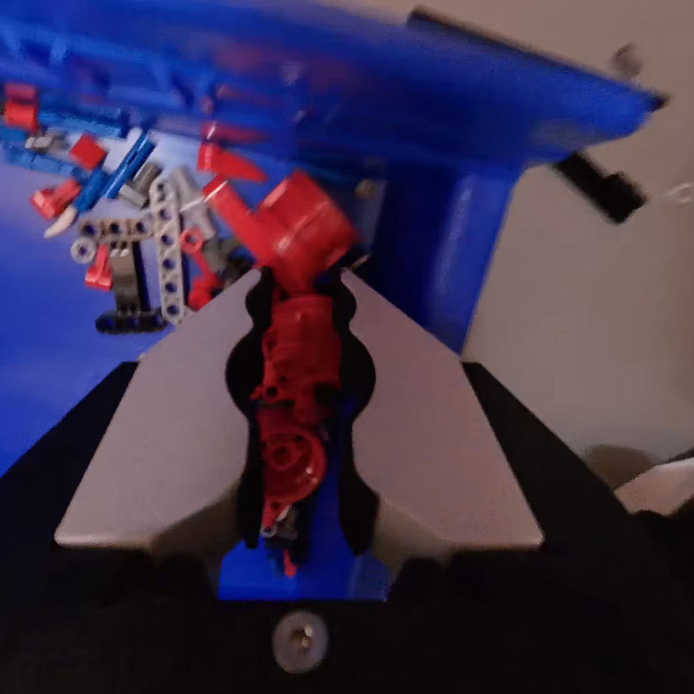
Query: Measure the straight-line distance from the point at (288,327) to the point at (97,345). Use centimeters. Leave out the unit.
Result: 7.7
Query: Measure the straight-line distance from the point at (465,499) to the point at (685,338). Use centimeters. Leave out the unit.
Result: 18.9
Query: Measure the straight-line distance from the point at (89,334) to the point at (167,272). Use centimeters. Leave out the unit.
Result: 3.9
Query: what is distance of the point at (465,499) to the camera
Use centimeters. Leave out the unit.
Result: 7.3
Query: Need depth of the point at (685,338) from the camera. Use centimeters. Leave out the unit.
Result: 21.3
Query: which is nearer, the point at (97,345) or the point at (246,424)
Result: point at (246,424)
